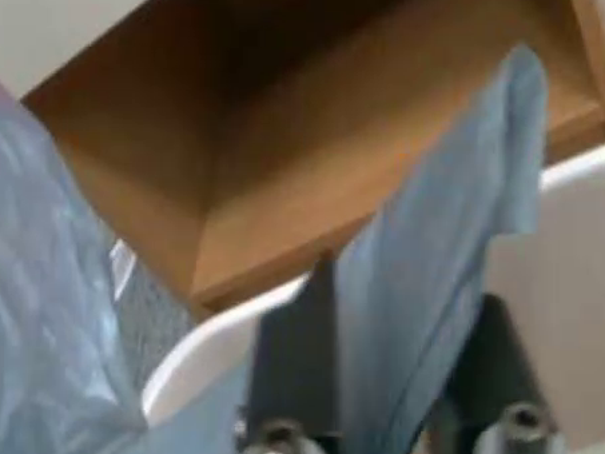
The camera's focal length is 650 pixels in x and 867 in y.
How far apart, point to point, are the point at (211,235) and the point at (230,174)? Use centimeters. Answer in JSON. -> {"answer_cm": 6.0}
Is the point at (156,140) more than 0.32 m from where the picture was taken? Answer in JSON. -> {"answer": true}
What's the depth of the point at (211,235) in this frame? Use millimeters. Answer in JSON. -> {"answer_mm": 651}
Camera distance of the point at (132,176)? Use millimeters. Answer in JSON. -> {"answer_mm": 589}
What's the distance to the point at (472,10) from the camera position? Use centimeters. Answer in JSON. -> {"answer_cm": 59.0}
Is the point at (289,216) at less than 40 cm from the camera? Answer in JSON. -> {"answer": false}
